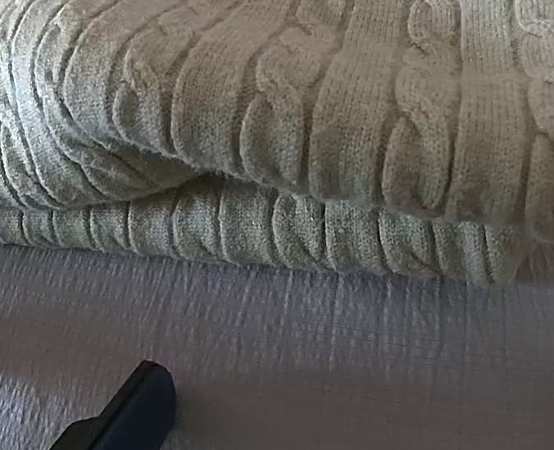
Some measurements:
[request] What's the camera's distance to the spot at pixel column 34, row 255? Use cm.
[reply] 13.6 cm
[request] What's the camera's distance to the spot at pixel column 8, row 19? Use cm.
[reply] 9.1 cm
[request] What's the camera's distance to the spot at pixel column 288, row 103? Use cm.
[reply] 7.7 cm
